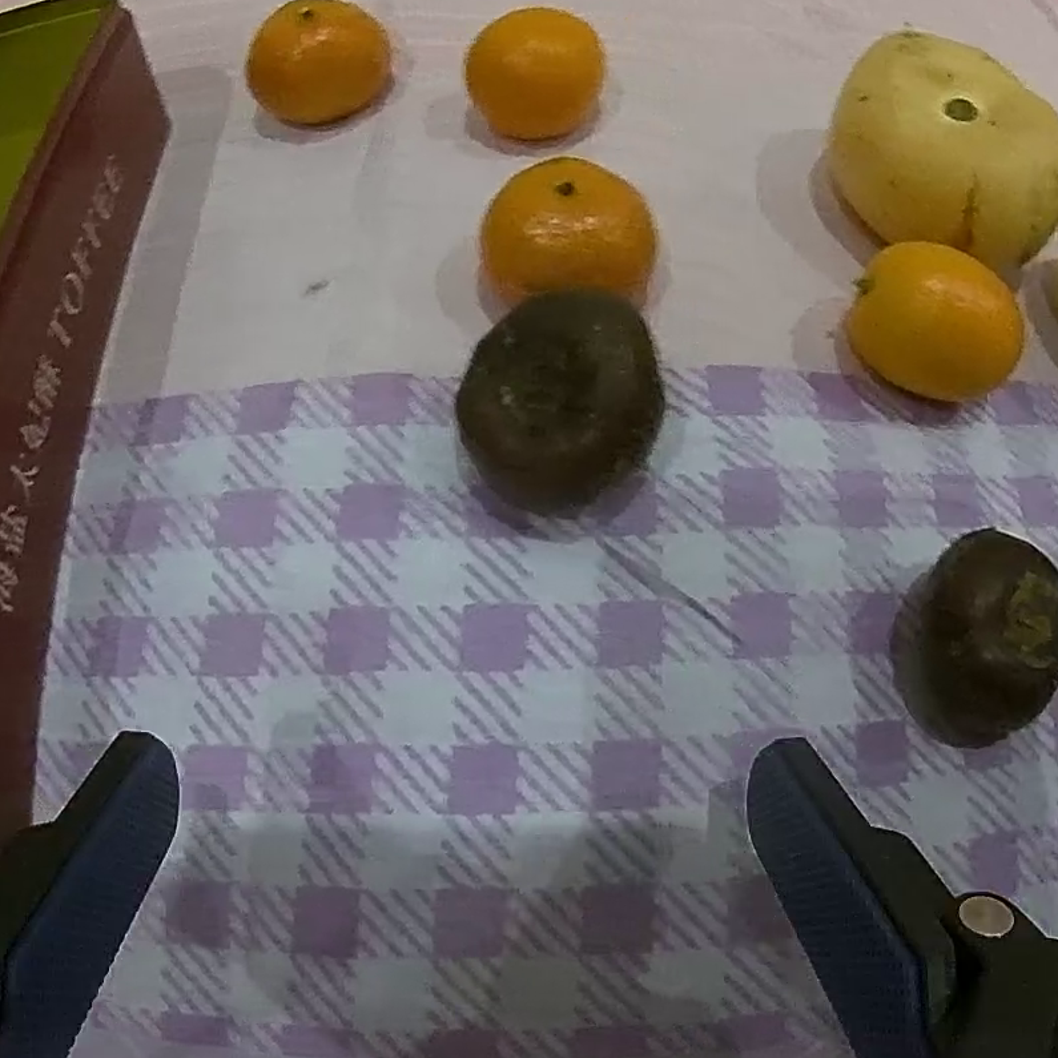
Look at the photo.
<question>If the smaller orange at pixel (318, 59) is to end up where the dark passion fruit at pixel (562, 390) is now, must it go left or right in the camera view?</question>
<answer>Right.</answer>
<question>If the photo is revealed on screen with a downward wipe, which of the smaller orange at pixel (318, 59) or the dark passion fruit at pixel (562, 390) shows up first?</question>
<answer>The smaller orange.</answer>
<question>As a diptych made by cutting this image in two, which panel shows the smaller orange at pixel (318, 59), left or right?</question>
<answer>Left.</answer>
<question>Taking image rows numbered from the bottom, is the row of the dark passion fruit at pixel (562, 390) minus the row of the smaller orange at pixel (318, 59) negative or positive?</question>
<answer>Negative.</answer>
